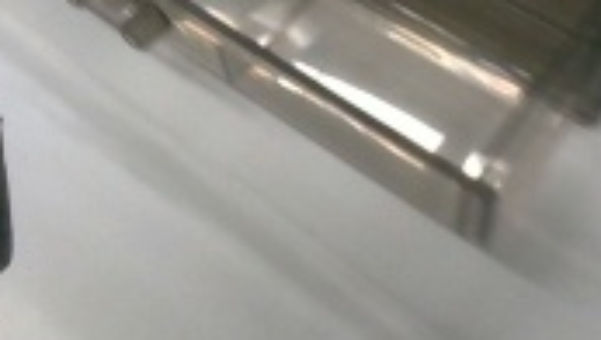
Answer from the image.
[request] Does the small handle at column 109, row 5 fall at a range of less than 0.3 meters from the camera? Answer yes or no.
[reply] yes
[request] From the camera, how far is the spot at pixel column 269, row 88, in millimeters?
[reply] Maybe 187 millimeters.
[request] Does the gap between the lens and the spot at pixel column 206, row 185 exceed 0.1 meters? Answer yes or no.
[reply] yes
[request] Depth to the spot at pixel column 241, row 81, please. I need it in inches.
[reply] It's about 7.8 inches away.
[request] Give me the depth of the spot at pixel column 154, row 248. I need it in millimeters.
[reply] Roughly 221 millimeters.
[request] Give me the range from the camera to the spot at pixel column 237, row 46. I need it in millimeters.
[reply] Somewhere near 179 millimeters.
